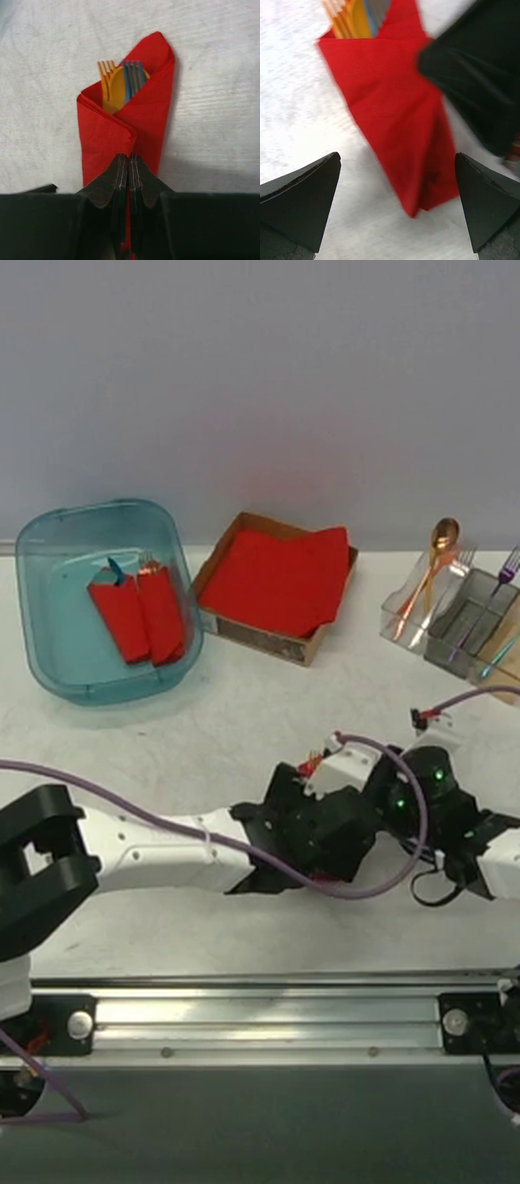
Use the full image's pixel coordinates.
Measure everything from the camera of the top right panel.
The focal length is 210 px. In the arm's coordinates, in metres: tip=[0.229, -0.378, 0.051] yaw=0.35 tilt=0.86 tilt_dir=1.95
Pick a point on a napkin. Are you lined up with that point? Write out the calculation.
Napkin: at (396, 119)
Spot straight below the gripper: (400, 152)
Error right in the image: about -0.004 m
Error up in the image: about 0.027 m
Image right, in the arm's axes = (cos(yaw), sin(yaw)) = (cos(0.35), sin(0.35)) = (0.939, 0.343)
Image up, in the arm's axes = (-sin(yaw), cos(yaw)) = (-0.343, 0.939)
Move = error right * image right + error up * image up = -0.004 * (0.939, 0.343) + 0.027 * (-0.343, 0.939) = (-0.013, 0.024) m
Target = tip + move = (0.229, -0.378) + (-0.013, 0.024) = (0.216, -0.354) m
Distance to move = sqrt((-0.013)^2 + 0.024^2) = 0.027 m
Lined up (within 0.02 m)? 0.027 >= 0.02, so no
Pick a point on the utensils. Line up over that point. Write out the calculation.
Utensils: at (355, 19)
Spot straight below the gripper: (400, 152)
Error right in the image: about -0.036 m
Error up in the image: about 0.105 m
Image right, in the arm's axes = (cos(yaw), sin(yaw)) = (cos(0.35), sin(0.35)) = (0.939, 0.343)
Image up, in the arm's axes = (-sin(yaw), cos(yaw)) = (-0.343, 0.939)
Move = error right * image right + error up * image up = -0.036 * (0.939, 0.343) + 0.105 * (-0.343, 0.939) = (-0.070, 0.086) m
Target = tip + move = (0.229, -0.378) + (-0.070, 0.086) = (0.159, -0.292) m
Distance to move = sqrt((-0.070)^2 + 0.086^2) = 0.111 m
Lined up to begin with (within 0.02 m)? 0.111 >= 0.02, so no
